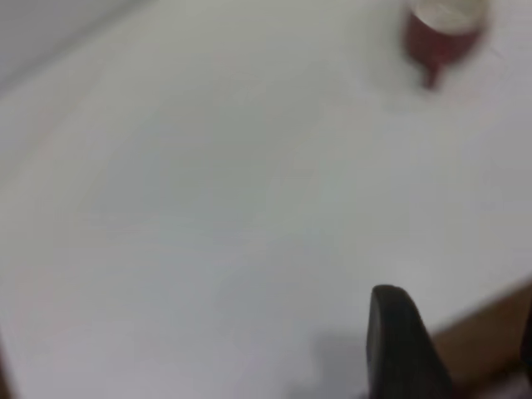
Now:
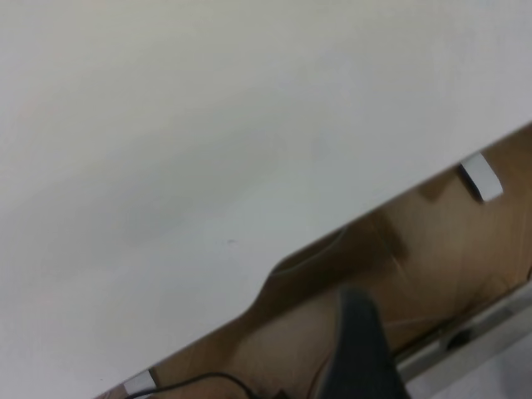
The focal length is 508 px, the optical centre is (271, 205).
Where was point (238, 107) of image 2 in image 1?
[378, 212]
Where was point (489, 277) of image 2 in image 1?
out of view
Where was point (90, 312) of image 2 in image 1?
[277, 386]
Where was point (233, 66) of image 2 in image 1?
[372, 177]
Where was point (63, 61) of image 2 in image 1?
[238, 185]
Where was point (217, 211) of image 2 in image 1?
[367, 303]
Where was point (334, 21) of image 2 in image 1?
[459, 126]
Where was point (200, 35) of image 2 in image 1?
[342, 151]
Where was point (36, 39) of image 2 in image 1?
[216, 168]
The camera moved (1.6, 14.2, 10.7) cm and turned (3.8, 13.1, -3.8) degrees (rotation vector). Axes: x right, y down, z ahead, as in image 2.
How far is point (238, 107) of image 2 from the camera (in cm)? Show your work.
Match in image 1: (378, 212)
Lens distortion: small
Corrected for the turn = (378, 212) rotated by (-3.8, -13.1, 3.8) degrees = (259, 249)
Disparity in y = 249 - 107 = 142 px
Pixels from centre = 249 - 205 = 44 px
Depth = (focal length × move down - pixels from centre × move ahead) / disparity = (508 × 14.2 - 44 × 10.7) / 142 = (7213.6 - 470.8) / 142 = 6742.8 / 142 = 47.5 cm
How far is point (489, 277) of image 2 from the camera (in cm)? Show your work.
Match in image 1: out of view, so can't triangulate
Depth by eye ≈ 124.9 cm
